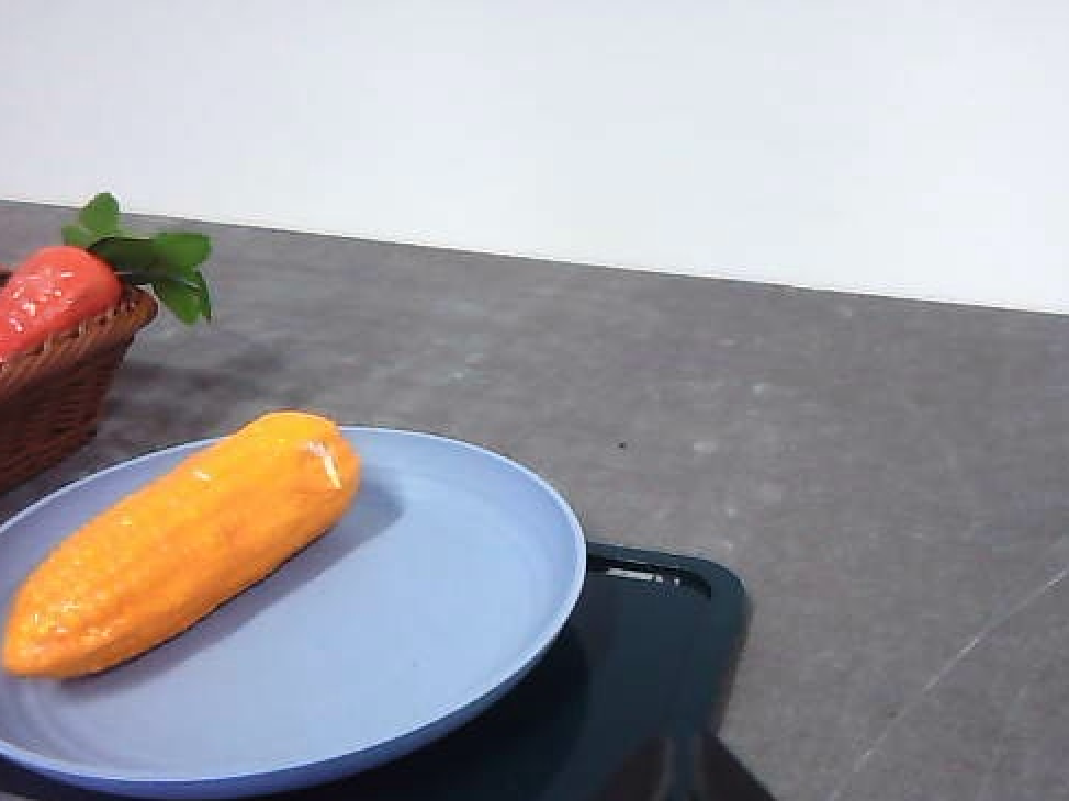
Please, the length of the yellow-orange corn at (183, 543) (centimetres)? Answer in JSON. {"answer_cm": 13.3}
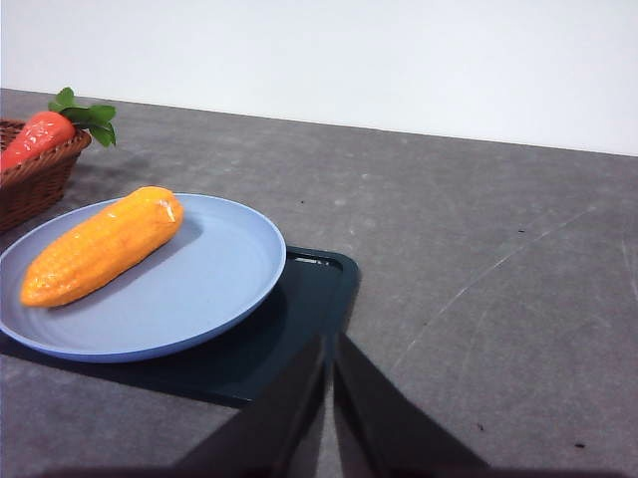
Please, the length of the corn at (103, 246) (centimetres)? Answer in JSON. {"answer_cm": 13.1}
